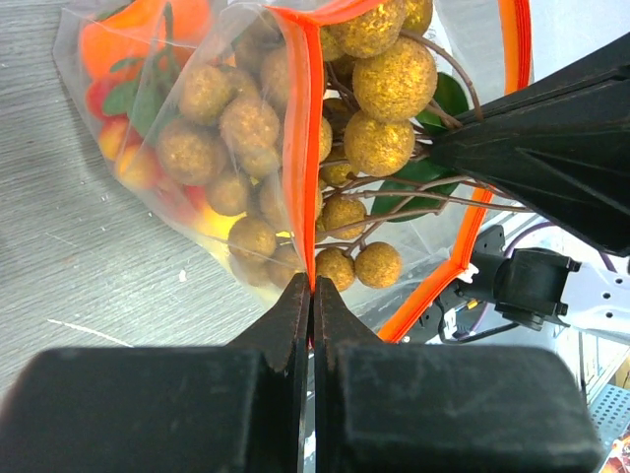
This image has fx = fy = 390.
Input: I'm trying to figure out if the surface at (498, 276) or the surface at (6, 264) is closer to the camera. Which?
Output: surface at (6, 264)
Input: is the camera less than 9 centimetres away from the surface at (571, 72)
Output: no
Input: depth of the surface at (34, 43)
(Unit: cm) Just the number.
Output: 24.8
